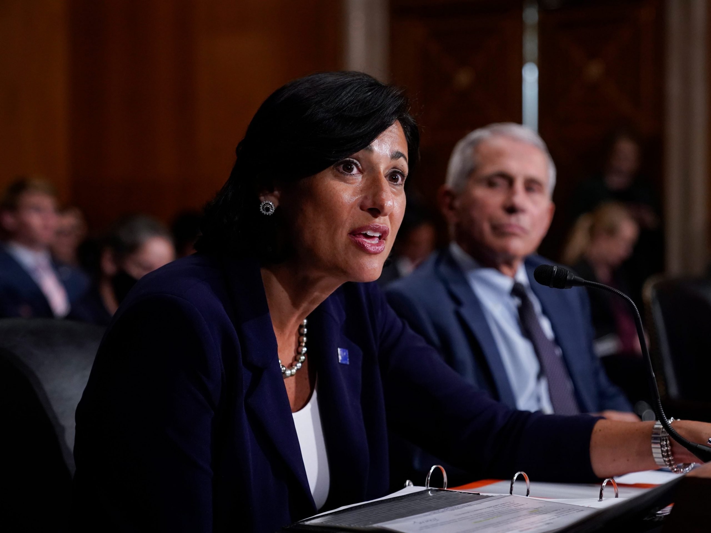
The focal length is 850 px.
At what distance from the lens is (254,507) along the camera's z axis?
1.24 meters

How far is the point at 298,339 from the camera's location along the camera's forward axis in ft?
4.91

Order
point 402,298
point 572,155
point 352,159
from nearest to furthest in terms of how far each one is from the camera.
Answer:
point 352,159 < point 402,298 < point 572,155

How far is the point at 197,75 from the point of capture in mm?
7207

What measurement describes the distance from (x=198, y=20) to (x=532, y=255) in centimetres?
542

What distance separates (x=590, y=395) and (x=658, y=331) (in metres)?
0.47

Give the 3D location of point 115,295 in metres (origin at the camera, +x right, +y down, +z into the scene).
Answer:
(-0.82, 0.10, 2.90)

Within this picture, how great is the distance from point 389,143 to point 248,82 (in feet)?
19.4

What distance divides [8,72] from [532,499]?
718 centimetres

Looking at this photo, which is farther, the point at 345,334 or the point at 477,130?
the point at 477,130

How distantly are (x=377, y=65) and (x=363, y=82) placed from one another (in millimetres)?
5412

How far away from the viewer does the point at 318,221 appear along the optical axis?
4.41 ft

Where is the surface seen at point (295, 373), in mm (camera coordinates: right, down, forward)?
(-104, 184, 1466)

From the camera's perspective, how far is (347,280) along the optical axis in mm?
1385

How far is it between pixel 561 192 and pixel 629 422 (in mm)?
5226

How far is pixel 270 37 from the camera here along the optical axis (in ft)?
22.9

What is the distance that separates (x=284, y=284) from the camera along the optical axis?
1426 millimetres

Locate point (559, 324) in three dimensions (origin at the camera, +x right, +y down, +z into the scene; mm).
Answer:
(540, 155, 2252)

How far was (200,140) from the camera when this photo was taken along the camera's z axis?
7.20 m

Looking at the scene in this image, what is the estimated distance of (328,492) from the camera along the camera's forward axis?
1438 mm

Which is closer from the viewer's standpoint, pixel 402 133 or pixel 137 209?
pixel 402 133

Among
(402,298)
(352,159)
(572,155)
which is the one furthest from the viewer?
(572,155)
